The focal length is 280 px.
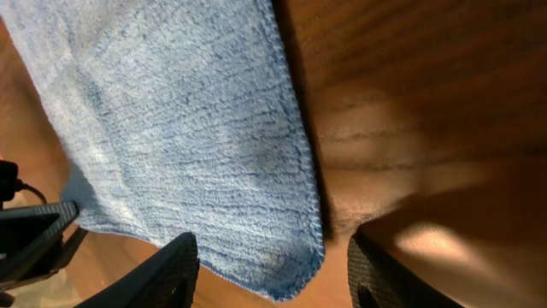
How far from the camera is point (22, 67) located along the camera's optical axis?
279mm

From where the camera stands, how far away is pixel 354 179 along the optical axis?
0.278ft

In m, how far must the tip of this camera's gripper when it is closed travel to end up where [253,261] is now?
0.030

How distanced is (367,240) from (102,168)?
0.213 meters

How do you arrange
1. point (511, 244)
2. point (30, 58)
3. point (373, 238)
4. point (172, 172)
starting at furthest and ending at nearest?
point (30, 58) → point (172, 172) → point (373, 238) → point (511, 244)

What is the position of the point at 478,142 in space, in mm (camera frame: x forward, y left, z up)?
(61, -46, 2)

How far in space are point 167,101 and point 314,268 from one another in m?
0.092

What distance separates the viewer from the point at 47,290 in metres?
0.948

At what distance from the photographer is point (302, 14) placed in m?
0.075

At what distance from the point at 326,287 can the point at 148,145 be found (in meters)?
0.114

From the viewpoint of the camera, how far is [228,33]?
0.086m

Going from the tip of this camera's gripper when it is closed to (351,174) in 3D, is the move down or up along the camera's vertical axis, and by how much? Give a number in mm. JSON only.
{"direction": "up", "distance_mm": 28}

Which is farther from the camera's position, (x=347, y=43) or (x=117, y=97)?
(x=117, y=97)

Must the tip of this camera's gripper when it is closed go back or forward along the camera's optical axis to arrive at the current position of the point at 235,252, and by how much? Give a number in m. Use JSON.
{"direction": "forward", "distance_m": 0.034}

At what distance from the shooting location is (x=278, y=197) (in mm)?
99

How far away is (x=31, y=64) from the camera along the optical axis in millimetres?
238

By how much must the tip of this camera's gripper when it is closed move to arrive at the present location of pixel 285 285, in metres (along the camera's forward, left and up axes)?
(0.012, -0.006, -0.016)

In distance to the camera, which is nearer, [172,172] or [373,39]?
[373,39]

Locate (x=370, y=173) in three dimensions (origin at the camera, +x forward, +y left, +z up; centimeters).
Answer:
(8.1, -2.9, -0.6)

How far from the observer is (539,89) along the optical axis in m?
0.052

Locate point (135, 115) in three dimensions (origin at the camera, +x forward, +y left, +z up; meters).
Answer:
(0.147, 0.072, 0.020)

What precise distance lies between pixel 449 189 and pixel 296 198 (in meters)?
0.045

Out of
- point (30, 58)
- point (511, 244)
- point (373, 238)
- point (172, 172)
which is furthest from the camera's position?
point (30, 58)

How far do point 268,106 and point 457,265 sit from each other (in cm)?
7.0

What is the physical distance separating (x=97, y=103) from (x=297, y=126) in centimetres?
14.8

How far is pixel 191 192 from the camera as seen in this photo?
13.7 centimetres

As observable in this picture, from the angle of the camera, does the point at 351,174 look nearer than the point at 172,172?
Yes
